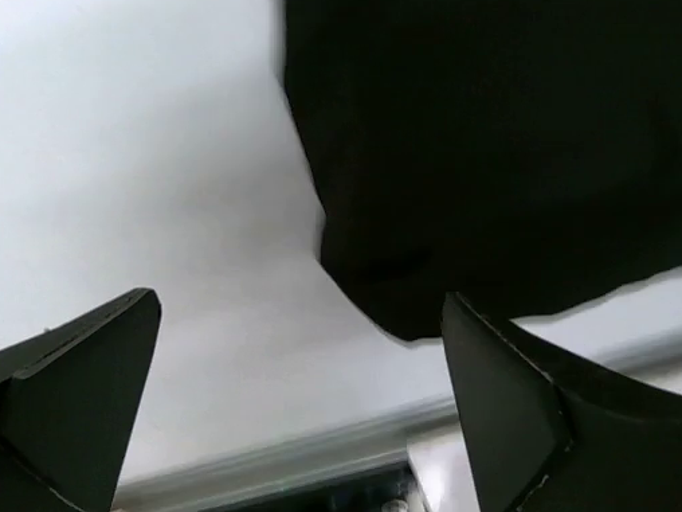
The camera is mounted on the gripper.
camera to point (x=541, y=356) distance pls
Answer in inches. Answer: Approximately 3.8 inches.
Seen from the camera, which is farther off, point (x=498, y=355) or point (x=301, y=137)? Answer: Point (x=301, y=137).
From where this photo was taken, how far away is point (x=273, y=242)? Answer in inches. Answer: Approximately 10.5 inches.
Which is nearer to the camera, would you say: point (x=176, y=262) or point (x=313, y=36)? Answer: Point (x=313, y=36).
